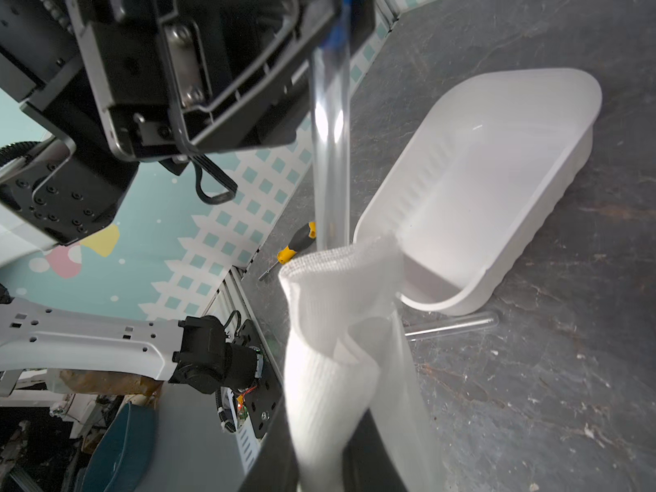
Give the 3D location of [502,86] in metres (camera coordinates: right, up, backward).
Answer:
(0.190, 0.162, -0.302)

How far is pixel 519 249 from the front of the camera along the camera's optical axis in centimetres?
26.4

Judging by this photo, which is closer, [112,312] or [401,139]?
[401,139]

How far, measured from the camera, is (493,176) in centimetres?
32.8

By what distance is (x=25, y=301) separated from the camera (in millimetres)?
301

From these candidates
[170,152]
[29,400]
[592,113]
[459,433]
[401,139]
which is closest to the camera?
[170,152]

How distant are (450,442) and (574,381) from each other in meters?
0.112

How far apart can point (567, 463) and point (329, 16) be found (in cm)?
30.3

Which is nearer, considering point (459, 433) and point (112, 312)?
point (459, 433)

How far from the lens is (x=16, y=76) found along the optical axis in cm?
15.1

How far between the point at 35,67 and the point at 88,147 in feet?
0.151

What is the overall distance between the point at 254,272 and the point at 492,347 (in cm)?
49.4

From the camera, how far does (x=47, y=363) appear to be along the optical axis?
0.985ft

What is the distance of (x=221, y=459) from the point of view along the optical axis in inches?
18.33

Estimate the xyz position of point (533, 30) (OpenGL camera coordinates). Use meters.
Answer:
(0.275, 0.270, -0.372)

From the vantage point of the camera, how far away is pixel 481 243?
309mm

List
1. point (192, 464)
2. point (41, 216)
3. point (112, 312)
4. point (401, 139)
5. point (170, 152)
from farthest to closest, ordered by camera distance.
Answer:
point (112, 312), point (192, 464), point (401, 139), point (41, 216), point (170, 152)

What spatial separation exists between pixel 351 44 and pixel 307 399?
0.347 ft

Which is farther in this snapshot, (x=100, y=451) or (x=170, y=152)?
(x=100, y=451)

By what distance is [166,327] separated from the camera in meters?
0.375

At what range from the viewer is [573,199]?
10.58 inches

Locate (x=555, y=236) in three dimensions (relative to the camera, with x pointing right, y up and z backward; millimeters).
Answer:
(214, 9, -267)

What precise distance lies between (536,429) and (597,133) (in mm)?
262
